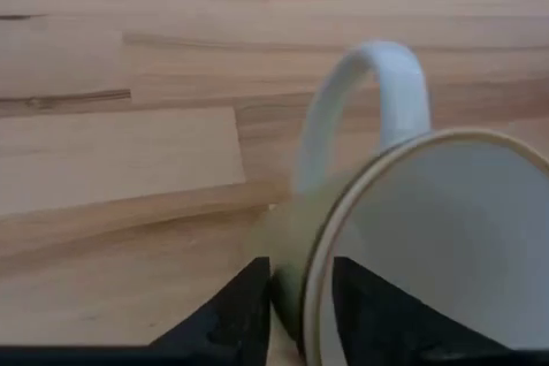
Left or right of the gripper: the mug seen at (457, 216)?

Right for the mug seen at (457, 216).

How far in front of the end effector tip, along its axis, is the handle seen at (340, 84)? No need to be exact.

0.05 m along the approach axis.

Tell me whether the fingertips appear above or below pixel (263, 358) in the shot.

In the shot, the fingertips are above pixel (263, 358).

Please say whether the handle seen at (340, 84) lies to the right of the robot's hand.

yes

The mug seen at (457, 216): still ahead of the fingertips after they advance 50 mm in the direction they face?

no

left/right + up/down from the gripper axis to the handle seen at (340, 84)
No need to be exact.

Move the gripper 0.02 m right and 0.05 m up.

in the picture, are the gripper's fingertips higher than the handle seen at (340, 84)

No.

